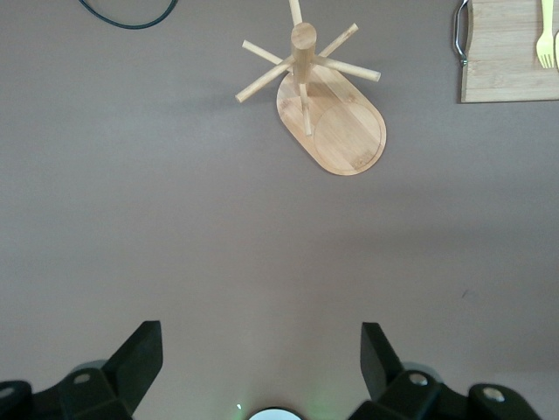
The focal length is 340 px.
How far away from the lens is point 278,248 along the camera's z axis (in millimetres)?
654

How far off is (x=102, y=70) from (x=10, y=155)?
246 mm

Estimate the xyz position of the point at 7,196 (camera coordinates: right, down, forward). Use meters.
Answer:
(-0.535, -0.034, 0.653)

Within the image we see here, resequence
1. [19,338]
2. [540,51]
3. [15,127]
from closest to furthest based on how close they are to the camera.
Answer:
[540,51] < [15,127] < [19,338]

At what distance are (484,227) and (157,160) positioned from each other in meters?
0.626

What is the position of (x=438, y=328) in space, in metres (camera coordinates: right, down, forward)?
(0.311, 0.229, 0.672)

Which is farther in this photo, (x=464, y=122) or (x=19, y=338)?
(x=19, y=338)

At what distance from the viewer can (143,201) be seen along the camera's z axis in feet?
2.121

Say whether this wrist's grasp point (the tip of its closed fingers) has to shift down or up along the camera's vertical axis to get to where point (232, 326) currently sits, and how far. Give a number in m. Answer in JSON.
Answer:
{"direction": "down", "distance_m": 0.167}

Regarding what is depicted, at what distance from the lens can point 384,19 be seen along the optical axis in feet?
1.883

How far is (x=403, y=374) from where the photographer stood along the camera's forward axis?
0.363 feet

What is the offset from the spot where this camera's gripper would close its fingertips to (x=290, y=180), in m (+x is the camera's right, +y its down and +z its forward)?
(0.025, -0.123, 0.465)

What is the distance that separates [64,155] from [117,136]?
0.111 meters

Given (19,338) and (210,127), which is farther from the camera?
(19,338)

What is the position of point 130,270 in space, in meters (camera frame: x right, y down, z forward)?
(-0.303, 0.114, 0.673)

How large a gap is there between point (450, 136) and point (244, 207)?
0.395 meters

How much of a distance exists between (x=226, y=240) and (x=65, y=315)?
381 mm

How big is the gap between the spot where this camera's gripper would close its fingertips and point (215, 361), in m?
0.607

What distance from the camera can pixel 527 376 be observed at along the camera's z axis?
0.684 metres

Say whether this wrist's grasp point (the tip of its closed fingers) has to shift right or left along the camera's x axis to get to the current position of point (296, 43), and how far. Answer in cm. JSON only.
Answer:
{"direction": "right", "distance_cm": 2.4}

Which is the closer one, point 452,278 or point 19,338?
point 452,278

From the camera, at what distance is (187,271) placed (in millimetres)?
669

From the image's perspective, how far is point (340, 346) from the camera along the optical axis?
0.687 meters

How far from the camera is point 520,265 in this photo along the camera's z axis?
0.643 metres

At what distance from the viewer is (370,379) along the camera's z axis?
134mm

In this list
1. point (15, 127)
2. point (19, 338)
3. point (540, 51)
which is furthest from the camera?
point (19, 338)

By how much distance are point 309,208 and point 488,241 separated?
34.5 centimetres
